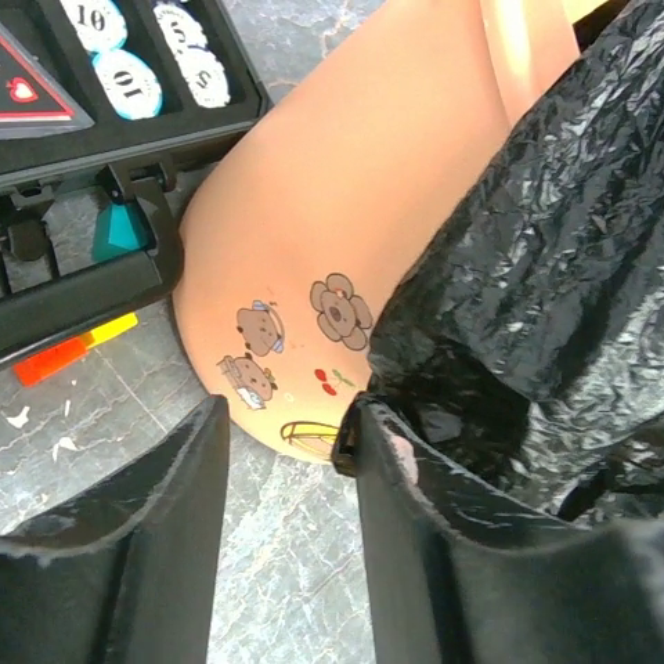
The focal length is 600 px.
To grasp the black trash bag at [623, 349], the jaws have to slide right.
